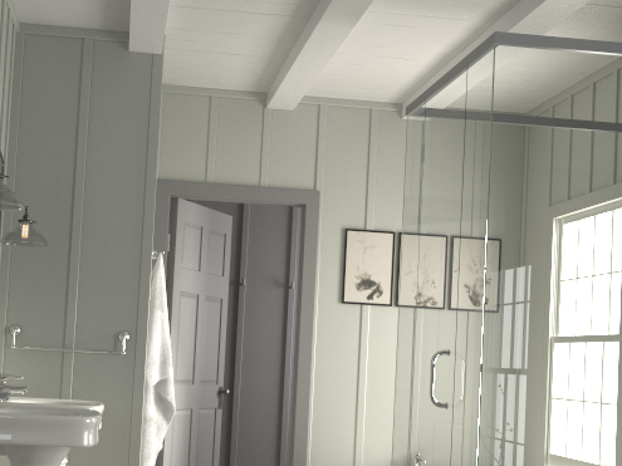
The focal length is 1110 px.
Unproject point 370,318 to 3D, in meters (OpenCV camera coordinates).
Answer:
(0.36, 0.53, 6.85)

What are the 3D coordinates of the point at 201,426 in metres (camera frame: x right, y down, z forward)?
(-0.71, 1.25, 7.07)

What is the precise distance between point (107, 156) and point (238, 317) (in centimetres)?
260

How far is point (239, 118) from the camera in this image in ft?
22.4

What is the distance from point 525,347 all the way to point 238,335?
166 inches

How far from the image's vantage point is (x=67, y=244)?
5571 mm

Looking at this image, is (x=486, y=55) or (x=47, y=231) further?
(x=47, y=231)

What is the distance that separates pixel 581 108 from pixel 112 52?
260cm

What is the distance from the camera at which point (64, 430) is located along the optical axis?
3.92 m

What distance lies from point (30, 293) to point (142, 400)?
2.56 ft

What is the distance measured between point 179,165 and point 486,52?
9.72 feet

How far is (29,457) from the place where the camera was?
404 cm

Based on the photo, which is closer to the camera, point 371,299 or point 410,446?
point 410,446

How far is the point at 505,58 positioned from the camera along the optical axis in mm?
4093

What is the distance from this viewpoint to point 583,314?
404 centimetres

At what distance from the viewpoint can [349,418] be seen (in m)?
6.76

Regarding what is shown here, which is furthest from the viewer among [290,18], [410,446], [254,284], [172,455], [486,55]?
[254,284]

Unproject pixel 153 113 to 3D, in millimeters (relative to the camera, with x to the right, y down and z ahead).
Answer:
(-809, -612, 5716)

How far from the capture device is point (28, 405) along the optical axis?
4.68 m

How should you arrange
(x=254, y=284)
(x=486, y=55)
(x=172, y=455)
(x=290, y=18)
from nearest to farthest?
(x=486, y=55), (x=290, y=18), (x=172, y=455), (x=254, y=284)

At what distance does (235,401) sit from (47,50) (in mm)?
3229

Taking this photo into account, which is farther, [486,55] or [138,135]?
[138,135]

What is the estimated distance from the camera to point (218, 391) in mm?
7301
